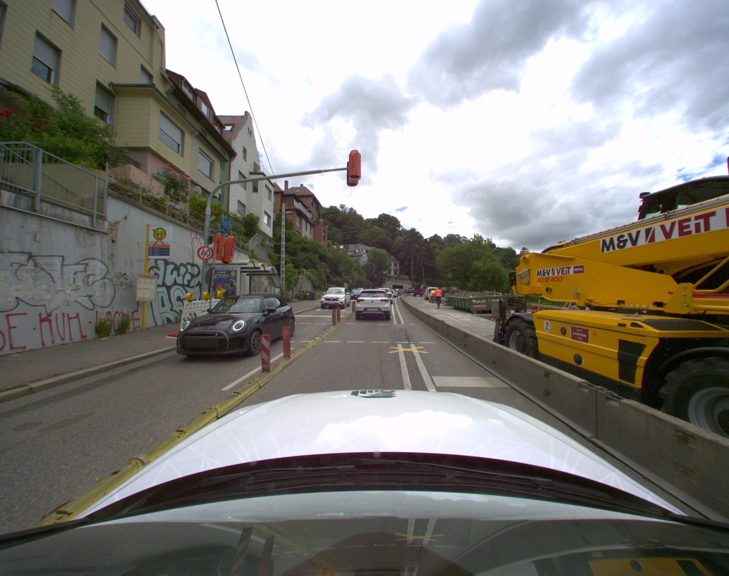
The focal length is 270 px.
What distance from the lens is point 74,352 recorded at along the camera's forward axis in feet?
20.3

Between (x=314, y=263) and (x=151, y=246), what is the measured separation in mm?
34856

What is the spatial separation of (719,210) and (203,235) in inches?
614

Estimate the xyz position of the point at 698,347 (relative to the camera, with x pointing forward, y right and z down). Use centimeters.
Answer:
(240, 290, 53)

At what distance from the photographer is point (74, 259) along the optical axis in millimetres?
7255

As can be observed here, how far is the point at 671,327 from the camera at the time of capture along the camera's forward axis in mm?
2858

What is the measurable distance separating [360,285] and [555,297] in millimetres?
54895

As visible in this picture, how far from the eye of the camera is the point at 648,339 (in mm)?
2766

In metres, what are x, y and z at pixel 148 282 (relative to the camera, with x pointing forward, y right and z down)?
(9.13, -7.41, -0.14)

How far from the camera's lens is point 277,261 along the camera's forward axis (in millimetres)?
28486

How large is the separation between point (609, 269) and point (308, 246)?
141ft

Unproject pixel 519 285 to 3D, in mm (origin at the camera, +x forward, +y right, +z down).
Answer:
(6055, 3321, -24)

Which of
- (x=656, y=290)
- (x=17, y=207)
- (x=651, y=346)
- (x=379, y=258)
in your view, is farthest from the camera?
(x=379, y=258)

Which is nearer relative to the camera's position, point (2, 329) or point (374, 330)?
point (2, 329)

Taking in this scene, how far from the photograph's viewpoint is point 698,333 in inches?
108

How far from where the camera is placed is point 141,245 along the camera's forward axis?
9.40 metres

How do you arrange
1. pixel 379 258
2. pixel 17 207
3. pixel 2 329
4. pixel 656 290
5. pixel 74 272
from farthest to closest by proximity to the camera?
1. pixel 379 258
2. pixel 74 272
3. pixel 17 207
4. pixel 2 329
5. pixel 656 290

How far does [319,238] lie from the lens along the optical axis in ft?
200

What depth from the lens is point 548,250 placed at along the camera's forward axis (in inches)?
224

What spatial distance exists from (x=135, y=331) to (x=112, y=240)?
9.44 feet

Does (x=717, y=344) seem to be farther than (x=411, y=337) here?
No

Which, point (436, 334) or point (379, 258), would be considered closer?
point (436, 334)

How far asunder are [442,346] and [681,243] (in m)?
4.79
